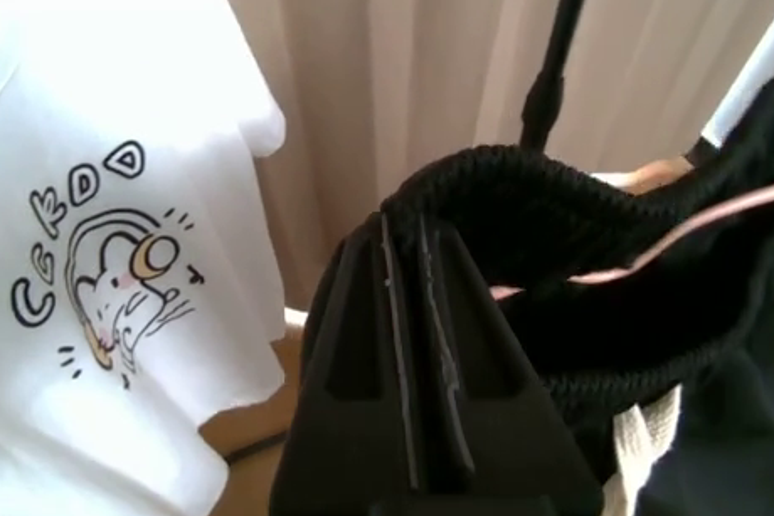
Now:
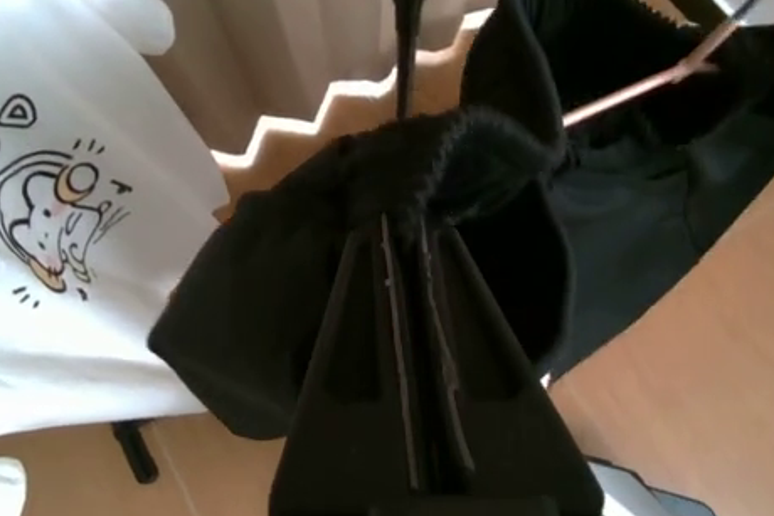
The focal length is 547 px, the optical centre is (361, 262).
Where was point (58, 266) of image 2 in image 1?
[109, 343]
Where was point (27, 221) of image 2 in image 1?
[94, 283]
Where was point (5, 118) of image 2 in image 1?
[114, 162]
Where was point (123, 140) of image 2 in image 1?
[211, 231]
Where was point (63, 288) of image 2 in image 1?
[109, 366]
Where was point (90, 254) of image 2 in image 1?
[140, 346]
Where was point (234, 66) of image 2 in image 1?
[309, 212]
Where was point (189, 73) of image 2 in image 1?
[267, 209]
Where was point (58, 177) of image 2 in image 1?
[139, 244]
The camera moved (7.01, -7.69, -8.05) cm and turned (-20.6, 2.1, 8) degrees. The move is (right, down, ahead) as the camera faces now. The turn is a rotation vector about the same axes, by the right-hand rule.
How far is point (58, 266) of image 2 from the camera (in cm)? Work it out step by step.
Same point in image 1: (109, 343)
Lens distortion: small
Without the rotation = (109, 343) rotated by (20.6, -2.1, -8) degrees = (84, 181)
Parallax in y = 181 - 266 = -85 px
Pixels from centre = 181 - 262 = -81 px
Depth = (focal length * move down - pixels from centre * move ahead) / parallax = (547 * (-7.69) - (-81) * (-8.05)) / (-85) = (-4206.43 - 652.05) / (-85) = -4858.48 / (-85) = 57.2 cm
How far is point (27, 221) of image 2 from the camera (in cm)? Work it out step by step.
Same point in image 1: (94, 283)
Lens distortion: small
Without the rotation = (94, 283) rotated by (20.6, -2.1, -8) degrees = (49, 121)
Parallax in y = 121 - 221 = -100 px
Pixels from centre = 121 - 262 = -141 px
Depth = (focal length * move down - pixels from centre * move ahead) / parallax = (547 * (-7.69) - (-141) * (-8.05)) / (-100) = (-4206.43 - 1135.05) / (-100) = -5341.48 / (-100) = 53.4 cm
